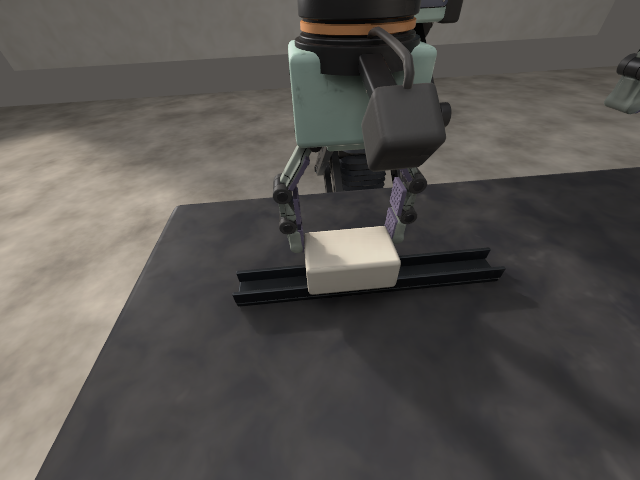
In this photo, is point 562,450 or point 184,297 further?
point 184,297

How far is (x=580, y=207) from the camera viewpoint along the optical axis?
355 mm

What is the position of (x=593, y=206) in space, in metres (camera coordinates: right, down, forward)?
(0.358, -0.044, 0.355)

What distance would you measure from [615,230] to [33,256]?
7.283 ft

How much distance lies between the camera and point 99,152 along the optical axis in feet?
7.988

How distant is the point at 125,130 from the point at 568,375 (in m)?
3.637

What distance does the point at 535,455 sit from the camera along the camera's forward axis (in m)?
0.172

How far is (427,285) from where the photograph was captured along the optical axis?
10.48 inches

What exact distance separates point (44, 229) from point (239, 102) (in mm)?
2492

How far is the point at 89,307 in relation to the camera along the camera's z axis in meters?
1.209

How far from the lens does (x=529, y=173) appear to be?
1896mm

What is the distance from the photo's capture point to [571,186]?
15.38 inches

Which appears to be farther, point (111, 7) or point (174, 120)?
point (111, 7)

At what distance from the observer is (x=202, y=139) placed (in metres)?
2.564

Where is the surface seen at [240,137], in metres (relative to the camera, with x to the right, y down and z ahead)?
(-0.751, -0.969, 2.564)

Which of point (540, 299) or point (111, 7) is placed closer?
point (540, 299)

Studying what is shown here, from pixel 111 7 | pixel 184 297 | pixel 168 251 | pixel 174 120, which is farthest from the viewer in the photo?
pixel 111 7

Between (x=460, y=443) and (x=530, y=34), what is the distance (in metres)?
8.730

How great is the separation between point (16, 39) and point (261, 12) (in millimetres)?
4779

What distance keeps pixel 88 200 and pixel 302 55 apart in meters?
2.340

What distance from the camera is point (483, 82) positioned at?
3.627 meters

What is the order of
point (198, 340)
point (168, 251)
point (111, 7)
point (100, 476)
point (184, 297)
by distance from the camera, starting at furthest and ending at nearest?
point (111, 7) > point (168, 251) > point (184, 297) > point (198, 340) > point (100, 476)

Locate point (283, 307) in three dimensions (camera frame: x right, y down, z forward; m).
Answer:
(-0.035, 0.065, 0.260)
